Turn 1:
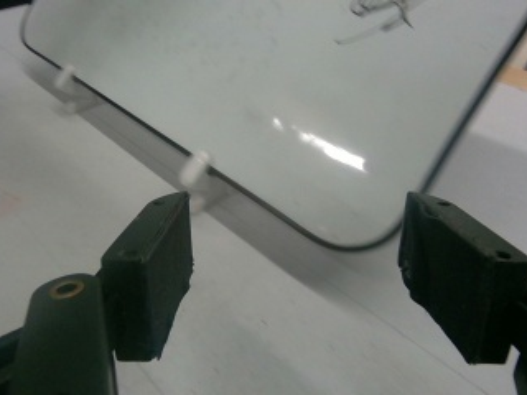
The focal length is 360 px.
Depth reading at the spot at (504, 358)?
3 in.
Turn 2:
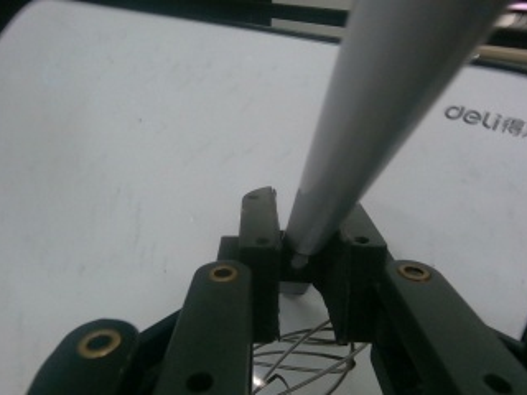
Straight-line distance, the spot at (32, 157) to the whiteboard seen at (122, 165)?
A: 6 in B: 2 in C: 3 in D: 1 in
C
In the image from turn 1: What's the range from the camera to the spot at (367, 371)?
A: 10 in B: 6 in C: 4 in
B
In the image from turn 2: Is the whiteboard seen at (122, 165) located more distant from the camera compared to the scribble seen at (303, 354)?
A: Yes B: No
A
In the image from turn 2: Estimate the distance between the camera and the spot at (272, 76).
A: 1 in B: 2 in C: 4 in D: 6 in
D
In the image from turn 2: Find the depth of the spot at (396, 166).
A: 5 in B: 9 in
A
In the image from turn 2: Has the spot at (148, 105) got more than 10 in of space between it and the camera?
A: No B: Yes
A
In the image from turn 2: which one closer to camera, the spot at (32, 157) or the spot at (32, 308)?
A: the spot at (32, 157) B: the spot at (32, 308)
B
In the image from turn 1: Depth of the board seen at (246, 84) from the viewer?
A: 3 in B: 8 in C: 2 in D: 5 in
B
